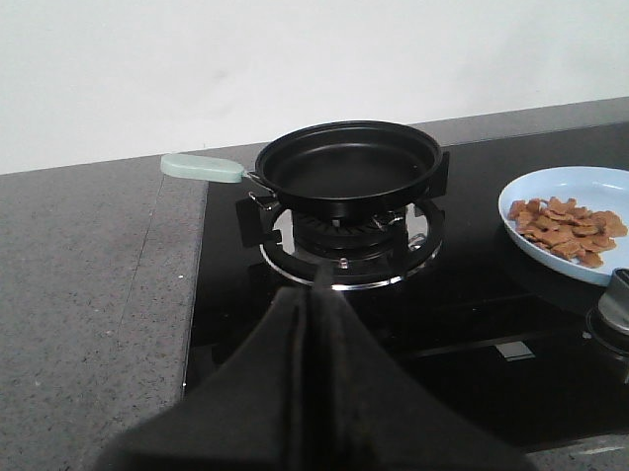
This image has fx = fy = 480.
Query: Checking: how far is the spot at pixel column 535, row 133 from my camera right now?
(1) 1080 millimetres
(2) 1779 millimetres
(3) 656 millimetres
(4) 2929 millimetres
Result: (3)
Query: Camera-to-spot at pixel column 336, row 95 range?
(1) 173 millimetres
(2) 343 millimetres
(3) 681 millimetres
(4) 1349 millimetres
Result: (3)
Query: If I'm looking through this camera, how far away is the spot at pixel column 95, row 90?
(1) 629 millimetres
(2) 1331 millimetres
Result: (1)
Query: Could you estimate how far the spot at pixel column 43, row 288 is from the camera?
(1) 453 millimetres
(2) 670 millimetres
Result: (1)
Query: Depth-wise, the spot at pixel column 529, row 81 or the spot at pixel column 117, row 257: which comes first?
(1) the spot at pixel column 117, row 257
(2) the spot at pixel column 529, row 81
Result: (1)
